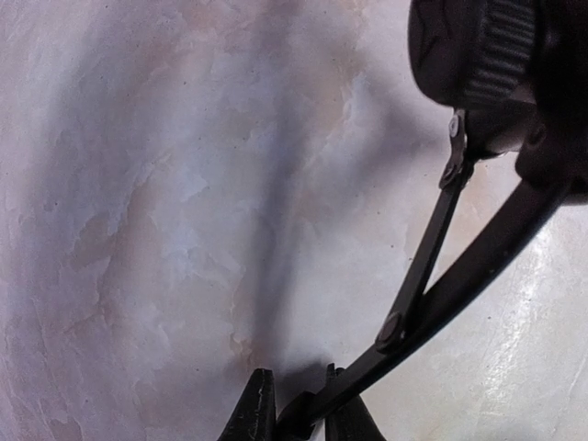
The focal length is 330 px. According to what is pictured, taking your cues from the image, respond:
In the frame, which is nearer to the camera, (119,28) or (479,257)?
(479,257)

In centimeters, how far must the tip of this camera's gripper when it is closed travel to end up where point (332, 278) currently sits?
3.5

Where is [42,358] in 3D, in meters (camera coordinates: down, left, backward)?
(0.066, 0.121, -0.113)

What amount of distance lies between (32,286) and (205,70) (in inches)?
4.81

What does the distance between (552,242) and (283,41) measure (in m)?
0.117

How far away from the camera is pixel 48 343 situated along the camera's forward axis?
0.367 ft

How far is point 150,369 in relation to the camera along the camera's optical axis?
105 mm

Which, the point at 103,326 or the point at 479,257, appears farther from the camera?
the point at 103,326

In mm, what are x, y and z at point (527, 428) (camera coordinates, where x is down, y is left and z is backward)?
(82, -92, -86)

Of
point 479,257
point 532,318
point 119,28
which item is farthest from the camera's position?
point 119,28

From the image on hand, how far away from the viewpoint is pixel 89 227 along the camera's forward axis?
0.357 feet

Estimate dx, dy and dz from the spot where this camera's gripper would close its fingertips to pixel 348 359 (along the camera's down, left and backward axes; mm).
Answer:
(-7, -16, -1)

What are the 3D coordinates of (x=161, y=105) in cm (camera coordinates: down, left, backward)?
(-4.2, 4.8, -10.6)

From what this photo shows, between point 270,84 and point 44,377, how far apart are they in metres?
0.168

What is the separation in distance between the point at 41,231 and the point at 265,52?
0.120m

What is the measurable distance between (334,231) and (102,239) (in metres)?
0.085

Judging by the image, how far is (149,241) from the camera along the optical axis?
4.13 inches

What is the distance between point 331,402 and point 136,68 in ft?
0.433

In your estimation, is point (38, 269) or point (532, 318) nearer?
point (532, 318)

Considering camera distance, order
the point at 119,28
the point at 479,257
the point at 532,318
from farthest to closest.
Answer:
the point at 119,28
the point at 532,318
the point at 479,257

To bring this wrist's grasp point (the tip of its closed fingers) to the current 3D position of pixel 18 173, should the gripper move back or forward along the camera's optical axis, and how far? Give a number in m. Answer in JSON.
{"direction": "forward", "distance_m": 0.021}

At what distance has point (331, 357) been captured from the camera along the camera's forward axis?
9.7 centimetres

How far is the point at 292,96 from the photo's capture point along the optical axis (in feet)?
0.327

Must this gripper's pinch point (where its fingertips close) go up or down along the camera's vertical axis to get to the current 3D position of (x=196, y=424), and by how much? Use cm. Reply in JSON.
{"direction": "down", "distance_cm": 2.6}

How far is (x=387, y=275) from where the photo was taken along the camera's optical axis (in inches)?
3.74

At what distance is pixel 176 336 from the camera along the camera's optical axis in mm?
103

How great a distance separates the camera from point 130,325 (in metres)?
0.106
